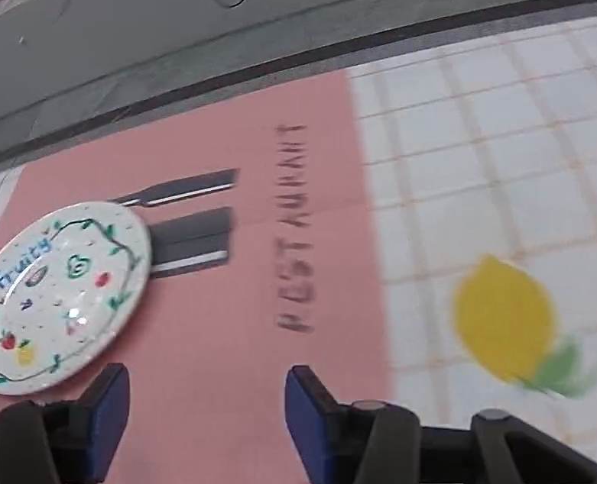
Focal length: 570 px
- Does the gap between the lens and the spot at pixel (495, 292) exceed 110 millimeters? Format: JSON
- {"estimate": true}
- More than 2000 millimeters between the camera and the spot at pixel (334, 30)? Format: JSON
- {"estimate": false}
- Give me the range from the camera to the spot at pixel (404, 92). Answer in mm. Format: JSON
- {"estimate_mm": 371}
